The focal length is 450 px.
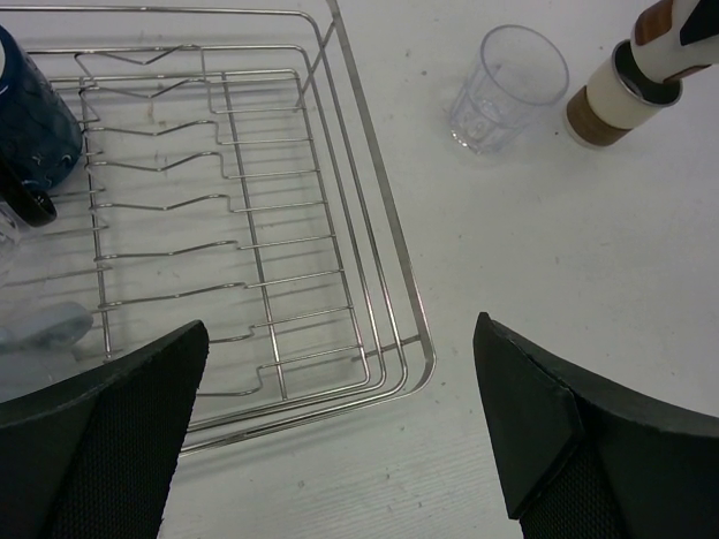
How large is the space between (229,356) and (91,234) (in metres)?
0.142

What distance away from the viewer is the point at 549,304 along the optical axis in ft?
1.349

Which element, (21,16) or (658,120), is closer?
(21,16)

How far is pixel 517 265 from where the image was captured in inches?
16.43

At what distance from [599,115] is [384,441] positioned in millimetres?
375

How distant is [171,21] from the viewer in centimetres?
41.9

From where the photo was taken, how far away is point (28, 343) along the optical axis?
9.41 inches

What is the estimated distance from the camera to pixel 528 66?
0.407 meters

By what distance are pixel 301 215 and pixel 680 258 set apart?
396mm

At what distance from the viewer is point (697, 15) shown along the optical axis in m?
0.337

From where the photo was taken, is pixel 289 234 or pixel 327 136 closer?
pixel 289 234

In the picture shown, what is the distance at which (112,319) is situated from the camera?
0.327m

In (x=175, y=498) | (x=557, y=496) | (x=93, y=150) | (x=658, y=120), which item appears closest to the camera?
(x=557, y=496)

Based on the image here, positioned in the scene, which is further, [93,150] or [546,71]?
[546,71]

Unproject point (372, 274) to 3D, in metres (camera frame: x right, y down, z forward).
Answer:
(0.011, 0.004, 0.383)

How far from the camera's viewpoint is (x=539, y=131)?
0.475 meters

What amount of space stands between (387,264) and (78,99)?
0.293m

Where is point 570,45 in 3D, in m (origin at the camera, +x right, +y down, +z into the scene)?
(0.251, -0.267, 0.530)

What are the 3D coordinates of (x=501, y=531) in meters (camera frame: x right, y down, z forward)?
(0.109, 0.202, 0.338)

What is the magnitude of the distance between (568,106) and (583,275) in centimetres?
19.0

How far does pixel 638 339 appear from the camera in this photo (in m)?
0.421

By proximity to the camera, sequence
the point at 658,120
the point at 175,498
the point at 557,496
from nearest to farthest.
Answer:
the point at 557,496, the point at 175,498, the point at 658,120

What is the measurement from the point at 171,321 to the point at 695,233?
532mm
